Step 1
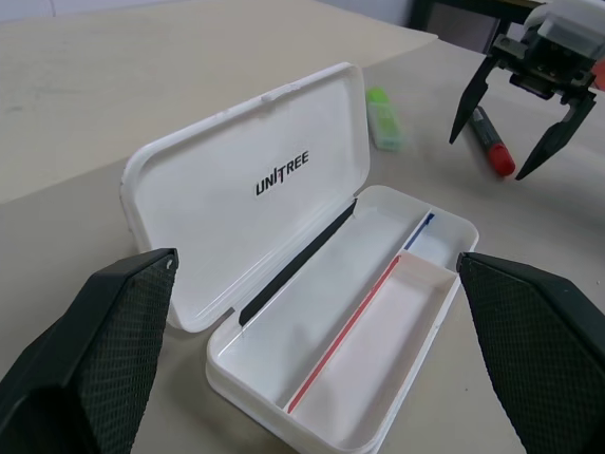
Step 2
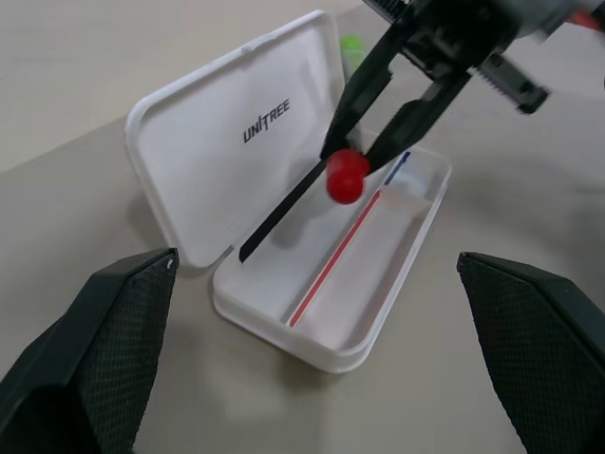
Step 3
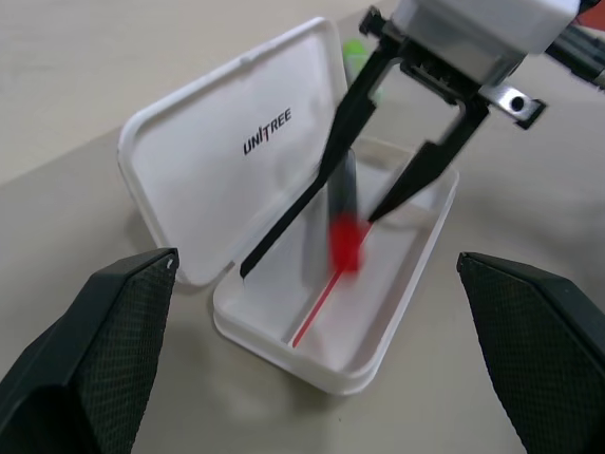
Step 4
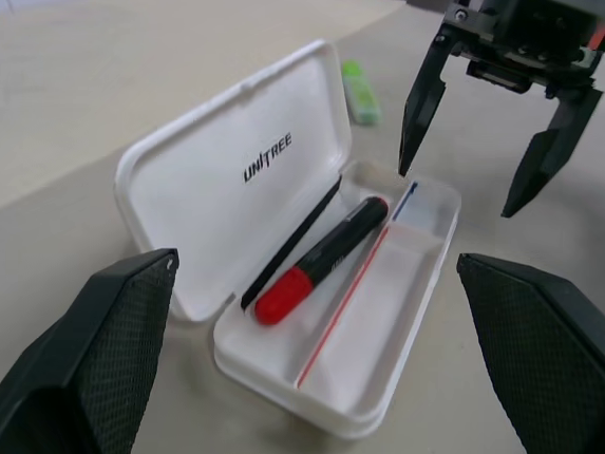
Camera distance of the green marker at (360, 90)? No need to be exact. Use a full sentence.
The z-distance from the camera to the green marker at (360, 90) is 15in.

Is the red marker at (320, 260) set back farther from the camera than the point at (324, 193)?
no

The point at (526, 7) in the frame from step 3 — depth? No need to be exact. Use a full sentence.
From the lens, the point at (526, 7) in the frame from step 3 is about 4in away.

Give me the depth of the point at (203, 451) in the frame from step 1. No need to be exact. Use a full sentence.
Measured from the camera, the point at (203, 451) in the frame from step 1 is 6in away.

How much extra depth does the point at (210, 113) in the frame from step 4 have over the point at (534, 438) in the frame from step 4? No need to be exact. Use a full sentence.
Along the depth axis, the point at (210, 113) in the frame from step 4 lies beyond the point at (534, 438) in the frame from step 4 by 3in.

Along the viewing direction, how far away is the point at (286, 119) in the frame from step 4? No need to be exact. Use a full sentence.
From the lens, the point at (286, 119) in the frame from step 4 is about 8in away.

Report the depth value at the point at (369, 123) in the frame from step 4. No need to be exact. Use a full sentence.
The estimated depth of the point at (369, 123) in the frame from step 4 from the camera is 13in.

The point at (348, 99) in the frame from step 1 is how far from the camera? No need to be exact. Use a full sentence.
Looking through the camera, the point at (348, 99) in the frame from step 1 is about 9in away.

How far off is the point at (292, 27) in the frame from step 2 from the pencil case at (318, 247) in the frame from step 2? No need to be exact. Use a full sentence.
Going straight from the pencil case at (318, 247) in the frame from step 2 to the point at (292, 27) in the frame from step 2 covers 4in.

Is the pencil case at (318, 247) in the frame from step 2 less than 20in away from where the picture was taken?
yes

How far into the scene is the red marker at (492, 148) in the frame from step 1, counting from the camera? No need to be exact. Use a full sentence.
The distance from the camera to the red marker at (492, 148) in the frame from step 1 comes out to 14in.

